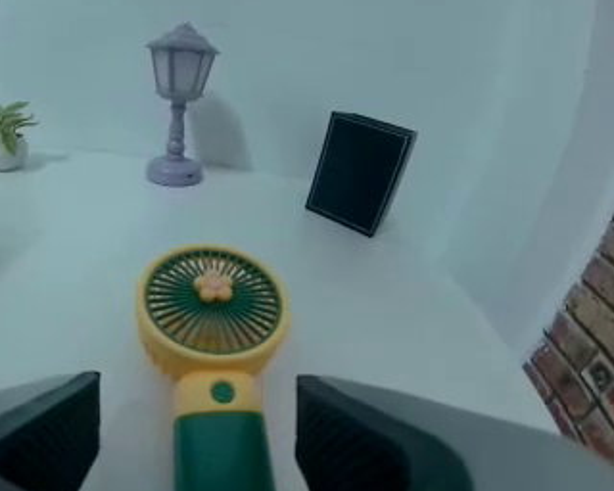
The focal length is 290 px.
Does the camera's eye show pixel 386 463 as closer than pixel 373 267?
Yes

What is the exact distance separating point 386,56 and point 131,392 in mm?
482

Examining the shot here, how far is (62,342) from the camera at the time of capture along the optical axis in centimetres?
12.2

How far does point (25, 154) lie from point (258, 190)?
1.057ft

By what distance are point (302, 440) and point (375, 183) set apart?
0.886ft

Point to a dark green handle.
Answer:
(223, 478)

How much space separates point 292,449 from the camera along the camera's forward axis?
131 millimetres

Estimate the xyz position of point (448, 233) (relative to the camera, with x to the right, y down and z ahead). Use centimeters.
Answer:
(27.0, -2.1, 57.0)

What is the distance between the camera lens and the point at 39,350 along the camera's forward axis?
0.111m

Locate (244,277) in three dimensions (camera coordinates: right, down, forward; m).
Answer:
(-0.032, 0.017, 0.149)

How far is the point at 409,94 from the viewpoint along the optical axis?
1.389ft

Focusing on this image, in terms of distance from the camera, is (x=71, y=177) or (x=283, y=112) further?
(x=283, y=112)

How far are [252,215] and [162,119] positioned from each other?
0.217 m

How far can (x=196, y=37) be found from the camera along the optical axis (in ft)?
0.817

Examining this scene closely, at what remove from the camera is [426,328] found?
241 mm

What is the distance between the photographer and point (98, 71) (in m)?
0.296

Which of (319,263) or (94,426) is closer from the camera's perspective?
(94,426)

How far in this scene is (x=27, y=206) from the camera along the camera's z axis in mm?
202
